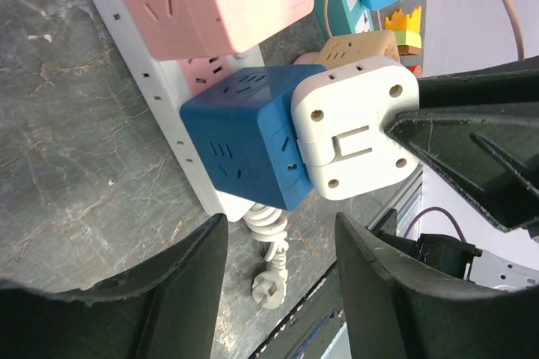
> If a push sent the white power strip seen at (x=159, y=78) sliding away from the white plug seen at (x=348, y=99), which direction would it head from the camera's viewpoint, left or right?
left
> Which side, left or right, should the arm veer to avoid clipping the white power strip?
right
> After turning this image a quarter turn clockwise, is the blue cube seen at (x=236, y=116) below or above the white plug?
above
